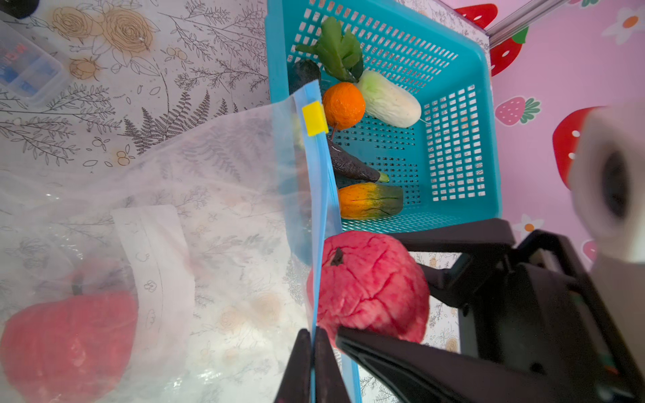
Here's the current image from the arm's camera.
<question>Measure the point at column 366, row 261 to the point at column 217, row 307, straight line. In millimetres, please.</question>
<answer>208 millimetres</answer>
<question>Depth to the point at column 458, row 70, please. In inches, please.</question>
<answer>14.2 inches</answer>
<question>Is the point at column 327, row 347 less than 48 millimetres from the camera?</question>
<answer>no</answer>
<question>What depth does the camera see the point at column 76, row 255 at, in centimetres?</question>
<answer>20.2 centimetres</answer>
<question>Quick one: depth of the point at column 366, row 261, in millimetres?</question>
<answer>112 millimetres</answer>
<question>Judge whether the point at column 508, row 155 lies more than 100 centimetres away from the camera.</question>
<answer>no</answer>
